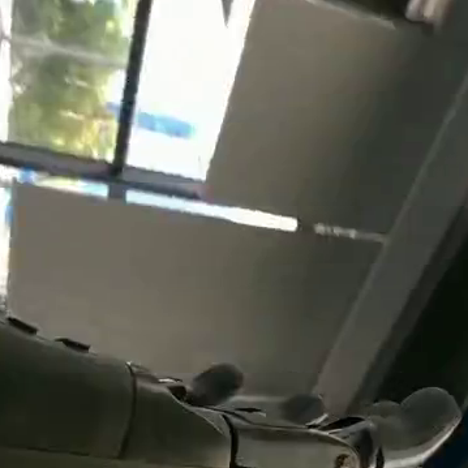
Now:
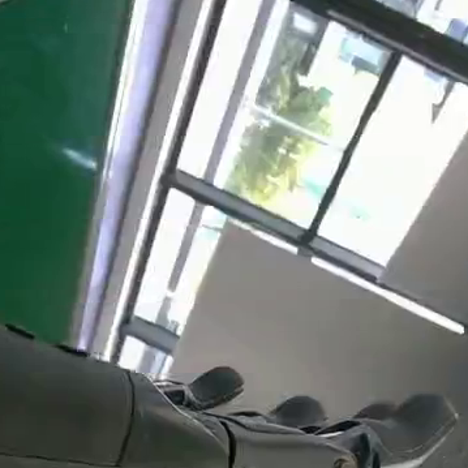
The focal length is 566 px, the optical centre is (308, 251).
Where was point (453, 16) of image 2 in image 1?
out of view
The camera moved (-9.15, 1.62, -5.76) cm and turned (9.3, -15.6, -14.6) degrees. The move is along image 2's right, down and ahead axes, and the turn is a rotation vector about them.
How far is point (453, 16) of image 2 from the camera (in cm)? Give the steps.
Match in image 1: out of view, so can't triangulate
Depth ≈ 245.0 cm
